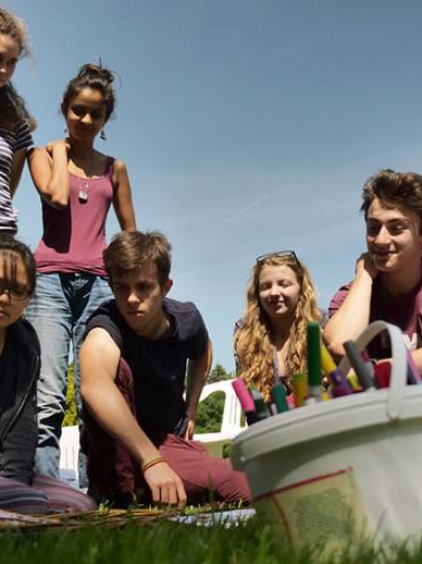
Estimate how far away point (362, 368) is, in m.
1.527
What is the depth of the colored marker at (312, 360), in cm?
152.0
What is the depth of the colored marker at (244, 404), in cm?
163.3
